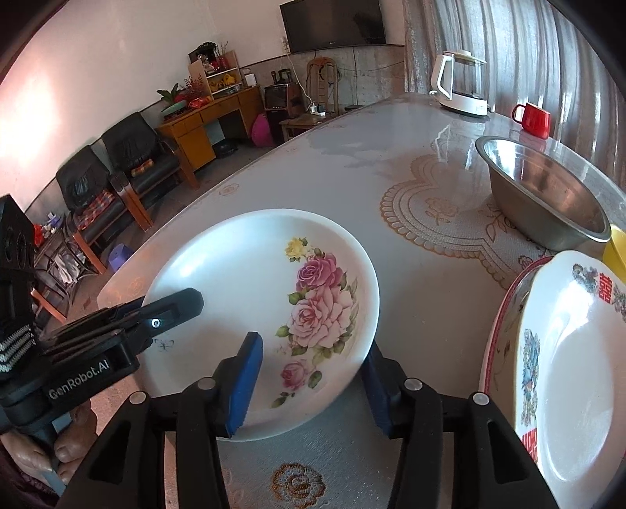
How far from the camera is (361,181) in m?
0.23

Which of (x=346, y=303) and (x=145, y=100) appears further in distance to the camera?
(x=145, y=100)

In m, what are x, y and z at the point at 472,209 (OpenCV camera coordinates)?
(0.156, -0.061, 0.183)

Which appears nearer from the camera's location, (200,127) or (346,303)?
(346,303)

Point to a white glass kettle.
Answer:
(462,84)

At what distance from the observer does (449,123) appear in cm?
35.3

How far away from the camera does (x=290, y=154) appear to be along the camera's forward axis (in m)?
0.31

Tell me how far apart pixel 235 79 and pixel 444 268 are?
325.6 centimetres

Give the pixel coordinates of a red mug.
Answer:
[532, 116]

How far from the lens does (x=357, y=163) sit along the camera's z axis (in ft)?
0.85

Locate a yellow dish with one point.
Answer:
(616,251)

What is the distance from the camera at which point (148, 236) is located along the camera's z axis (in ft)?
5.88

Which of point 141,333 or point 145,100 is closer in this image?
point 141,333

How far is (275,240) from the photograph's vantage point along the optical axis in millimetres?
165

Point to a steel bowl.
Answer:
(544,196)

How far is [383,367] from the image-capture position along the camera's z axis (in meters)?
0.09

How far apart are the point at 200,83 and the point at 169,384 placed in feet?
9.95

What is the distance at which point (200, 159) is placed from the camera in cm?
216.9

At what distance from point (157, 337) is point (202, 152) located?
2616 millimetres

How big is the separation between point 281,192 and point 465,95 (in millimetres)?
542

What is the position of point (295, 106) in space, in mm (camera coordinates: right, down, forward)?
(-122, -1649, 1959)
